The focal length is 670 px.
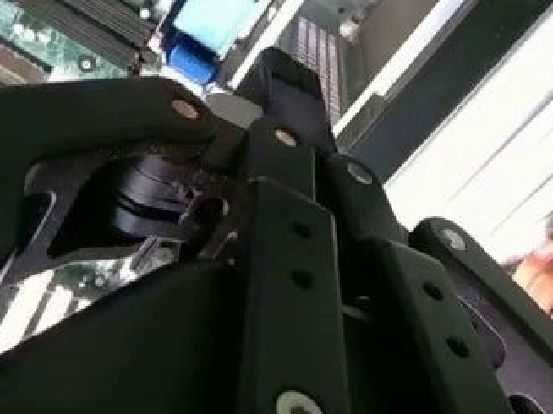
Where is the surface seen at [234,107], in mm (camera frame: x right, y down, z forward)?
(-9, -20, 135)

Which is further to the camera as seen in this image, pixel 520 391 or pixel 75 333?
pixel 520 391

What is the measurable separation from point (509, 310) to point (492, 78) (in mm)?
328

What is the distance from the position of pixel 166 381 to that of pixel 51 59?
37.1 centimetres

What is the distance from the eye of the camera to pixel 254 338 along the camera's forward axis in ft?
0.236

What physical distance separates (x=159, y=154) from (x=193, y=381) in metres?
0.043

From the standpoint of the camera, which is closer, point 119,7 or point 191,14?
point 191,14

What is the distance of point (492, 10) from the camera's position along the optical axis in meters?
0.211

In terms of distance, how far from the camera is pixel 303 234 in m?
0.095

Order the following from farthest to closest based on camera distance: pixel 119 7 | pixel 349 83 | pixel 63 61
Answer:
1. pixel 63 61
2. pixel 119 7
3. pixel 349 83

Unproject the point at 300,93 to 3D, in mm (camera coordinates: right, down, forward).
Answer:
(5, -25, 146)

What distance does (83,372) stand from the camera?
67 mm

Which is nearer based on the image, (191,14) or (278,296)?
(278,296)

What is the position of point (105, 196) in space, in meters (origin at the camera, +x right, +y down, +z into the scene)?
(-0.028, -0.002, 0.109)

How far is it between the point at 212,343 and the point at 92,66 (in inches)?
13.98

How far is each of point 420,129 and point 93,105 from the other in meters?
0.159

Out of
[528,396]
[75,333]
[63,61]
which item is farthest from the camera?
[63,61]

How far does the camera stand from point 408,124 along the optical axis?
23.6cm

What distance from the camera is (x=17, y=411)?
0.199ft

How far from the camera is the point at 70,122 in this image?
0.093 m

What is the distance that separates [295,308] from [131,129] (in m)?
0.039

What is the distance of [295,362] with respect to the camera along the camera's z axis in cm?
7.2

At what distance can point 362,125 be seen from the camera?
244 millimetres
